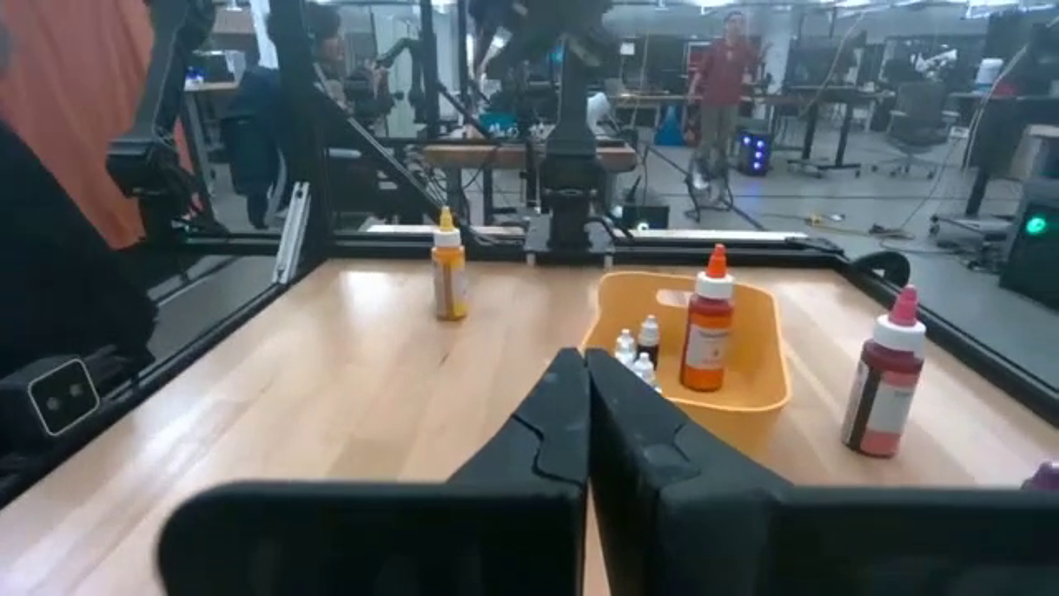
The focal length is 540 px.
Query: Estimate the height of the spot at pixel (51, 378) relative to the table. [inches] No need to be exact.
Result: ~2 inches
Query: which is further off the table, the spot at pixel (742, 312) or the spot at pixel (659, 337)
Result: The spot at pixel (742, 312)
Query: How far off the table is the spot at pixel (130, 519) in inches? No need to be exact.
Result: ~0 inches
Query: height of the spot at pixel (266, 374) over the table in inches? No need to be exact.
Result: ~0 inches
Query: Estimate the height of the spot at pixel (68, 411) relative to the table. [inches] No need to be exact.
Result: ~1 inch
